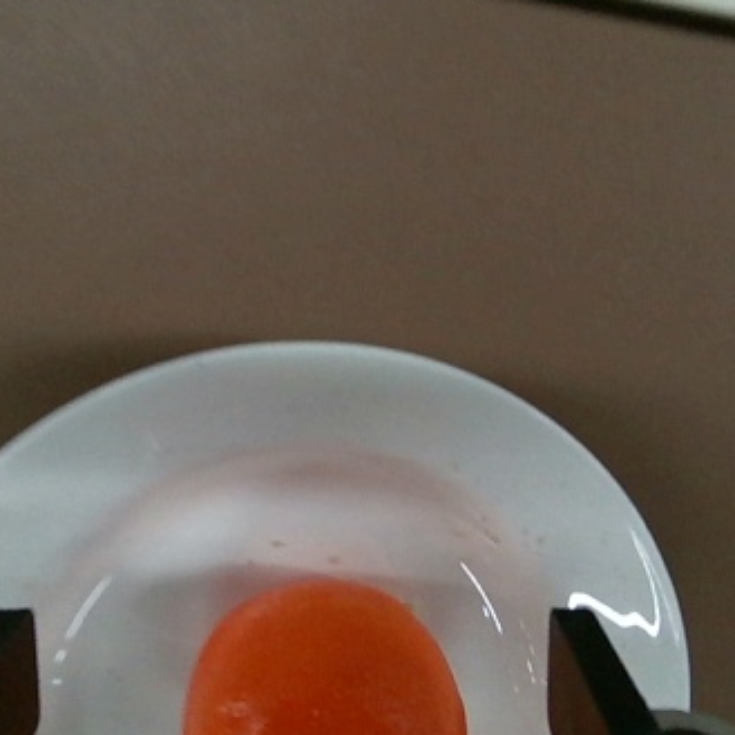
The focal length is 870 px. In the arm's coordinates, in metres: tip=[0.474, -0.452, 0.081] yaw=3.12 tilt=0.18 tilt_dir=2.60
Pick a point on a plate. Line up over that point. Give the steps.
Plate: pixel (215, 479)
Where the gripper would land: (267, 474)
Gap right in the picture ≈ -0.014 m
Gap up in the picture ≈ 0.000 m
Picture right, in the arm's axes = (cos(yaw), sin(yaw)) = (cos(3.12), sin(3.12)) = (-1.000, 0.022)
Picture up, in the arm's axes = (-sin(yaw), cos(yaw)) = (-0.022, -1.000)
Move = gap right × picture right + gap up × picture up = -0.014 × (-1.000, 0.022) + 0.000 × (-0.022, -1.000) = (0.014, 0.000) m
Target = tip + move = (0.474, -0.452) + (0.014, 0.000) = (0.488, -0.452) m
Distance to move = √(0.014² + 0.000²) = 0.014 m
Lined up before the move (within 0.02 m)? 0.014 < 0.02, so yes
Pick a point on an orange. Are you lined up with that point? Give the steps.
Orange: pixel (325, 716)
Where the gripper would land: (267, 474)
Gap right in the picture ≈ 0.010 m
Gap up in the picture ≈ -0.043 m
Picture right, in the arm's axes = (cos(yaw), sin(yaw)) = (cos(3.12), sin(3.12)) = (-1.000, 0.022)
Picture up, in the arm's axes = (-sin(yaw), cos(yaw)) = (-0.022, -1.000)
Move = gap right × picture right + gap up × picture up = 0.010 × (-1.000, 0.022) + (-0.043) × (-0.022, -1.000) = (-0.009, 0.043) m
Target = tip + move = (0.474, -0.452) + (-0.009, 0.043) = (0.465, -0.409) m
Distance to move = √((-0.009)² + 0.043²) = 0.044 m
Lined up (within 0.02 m)? 0.044 ≥ 0.02, so no
